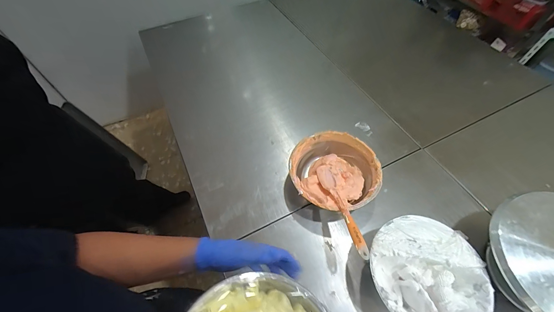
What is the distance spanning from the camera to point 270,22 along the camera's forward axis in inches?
45.88

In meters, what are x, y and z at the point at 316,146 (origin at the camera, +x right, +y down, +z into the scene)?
(0.115, -0.027, 0.698)

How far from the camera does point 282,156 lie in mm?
729

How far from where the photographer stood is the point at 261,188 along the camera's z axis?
680 mm

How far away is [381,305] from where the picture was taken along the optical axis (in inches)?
20.80

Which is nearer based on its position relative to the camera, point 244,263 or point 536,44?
point 244,263

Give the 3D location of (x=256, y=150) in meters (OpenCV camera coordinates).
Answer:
(-0.066, -0.017, 0.774)

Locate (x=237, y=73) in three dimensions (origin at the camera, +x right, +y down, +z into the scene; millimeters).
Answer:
(-232, -481, 1412)

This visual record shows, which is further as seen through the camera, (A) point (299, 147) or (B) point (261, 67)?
(B) point (261, 67)

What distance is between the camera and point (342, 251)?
23.12 inches

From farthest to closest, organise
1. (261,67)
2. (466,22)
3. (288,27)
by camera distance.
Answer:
(466,22), (261,67), (288,27)

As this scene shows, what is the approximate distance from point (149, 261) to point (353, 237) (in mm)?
375

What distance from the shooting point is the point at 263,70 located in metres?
1.33

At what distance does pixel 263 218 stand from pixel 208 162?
265 mm

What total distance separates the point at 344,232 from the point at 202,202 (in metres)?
0.38

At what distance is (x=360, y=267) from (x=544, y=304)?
0.31 m

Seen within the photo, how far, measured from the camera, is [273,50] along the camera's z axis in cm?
120.5

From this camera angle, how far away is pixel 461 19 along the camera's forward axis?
198.4 cm

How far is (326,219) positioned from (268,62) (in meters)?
0.94

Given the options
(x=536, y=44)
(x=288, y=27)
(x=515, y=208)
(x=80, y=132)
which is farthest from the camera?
(x=536, y=44)

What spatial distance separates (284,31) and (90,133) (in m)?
0.91

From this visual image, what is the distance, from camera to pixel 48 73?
1.52m
